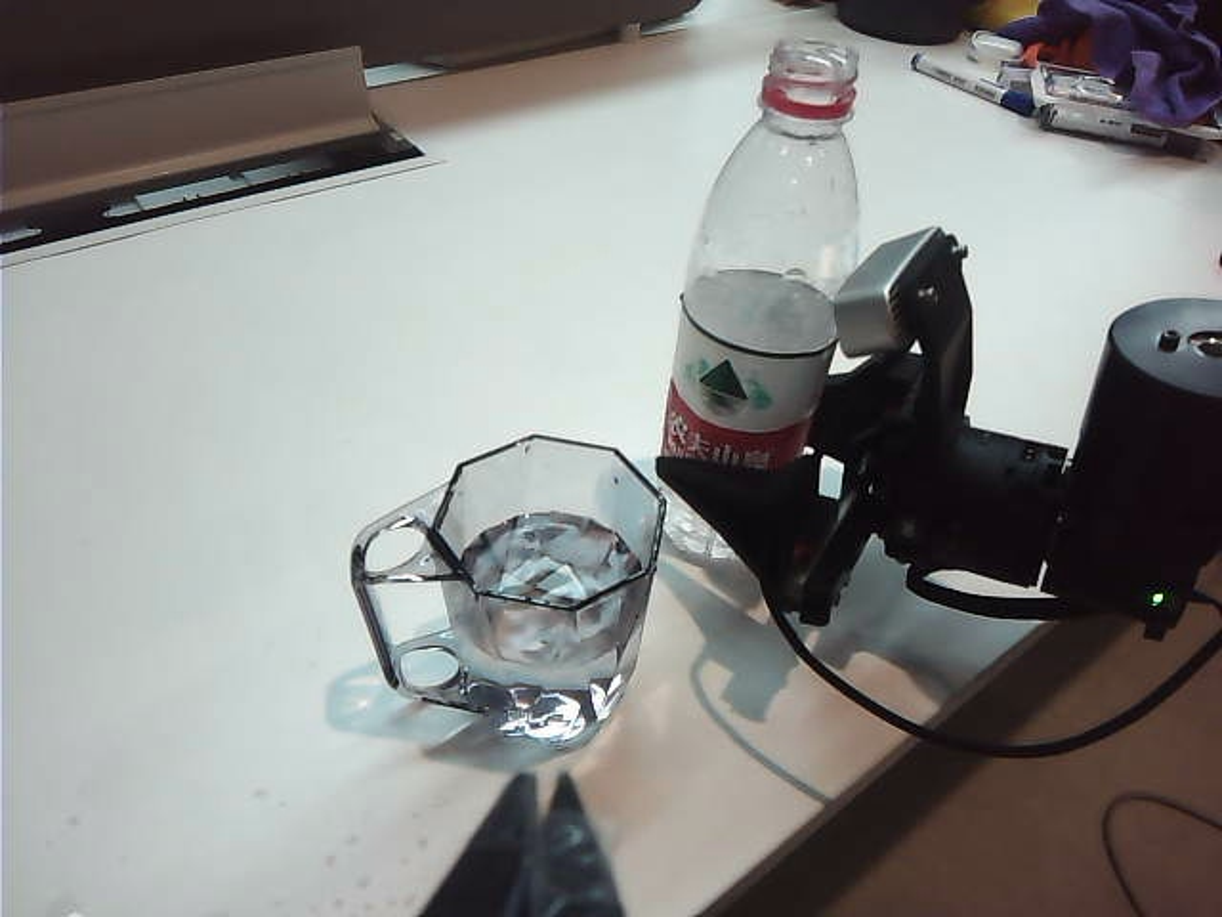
<question>After the smoky faceted mug and the bottle seen at (774, 253) trade places, the bottle seen at (774, 253) ends up on which side of where it started in the image, right or left?</question>
<answer>left</answer>
<question>Where would the purple cloth seen at (1148, 42) land, bottom or top, once the image is given a quarter-turn clockwise?</question>
<answer>bottom</answer>
<question>An instruction says 'move ___ from the smoky faceted mug to reach the bottle seen at (774, 253)' in the camera's view. Which word would make it wrong, right or left?</question>
<answer>left</answer>
